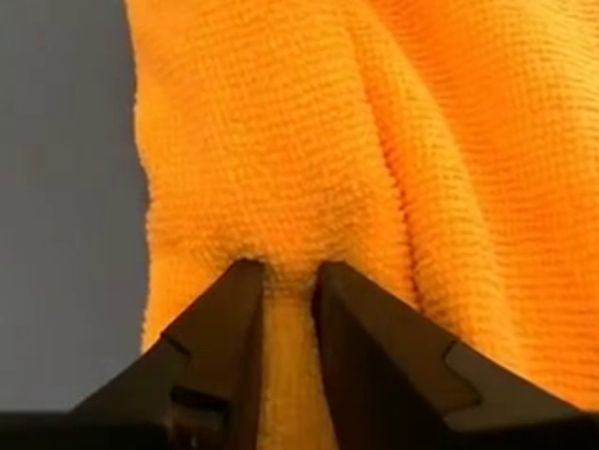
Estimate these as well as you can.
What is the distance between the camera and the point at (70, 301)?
Approximately 0.120 meters

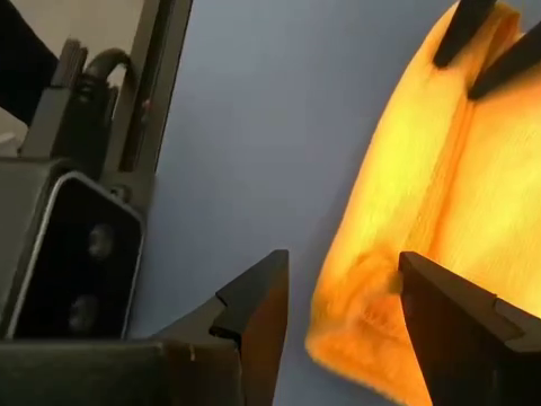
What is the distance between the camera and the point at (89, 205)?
Approximately 0.112 meters

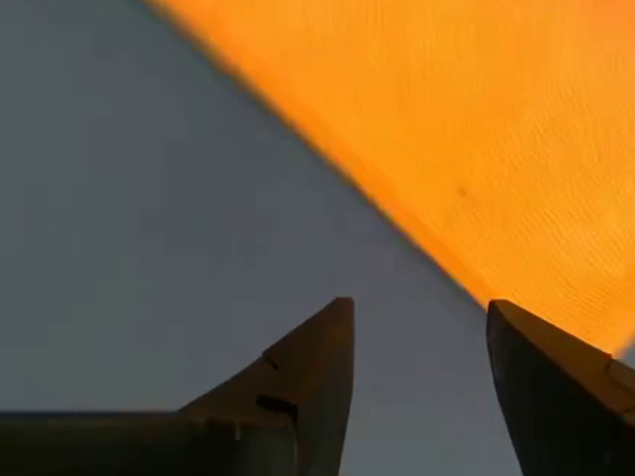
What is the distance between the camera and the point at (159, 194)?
Approximately 0.134 meters

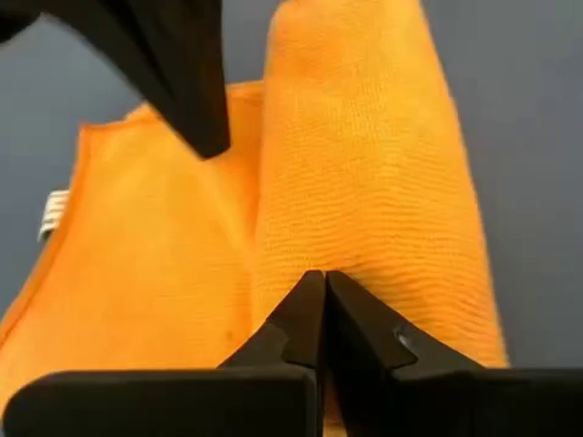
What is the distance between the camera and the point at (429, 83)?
Approximately 0.142 meters

